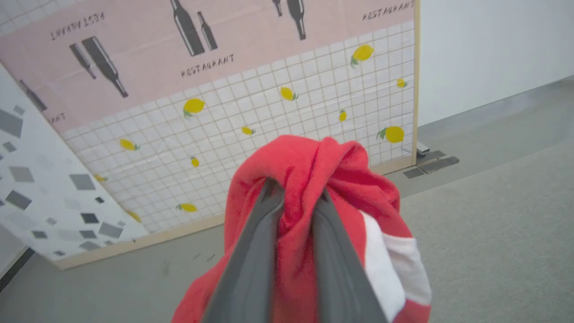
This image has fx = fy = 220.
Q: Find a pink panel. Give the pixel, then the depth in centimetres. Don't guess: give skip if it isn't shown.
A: (208,65), 66.6 centimeters
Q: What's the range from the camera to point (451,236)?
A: It's about 34.5 centimeters away.
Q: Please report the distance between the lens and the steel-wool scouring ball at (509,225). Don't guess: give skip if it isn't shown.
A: skip
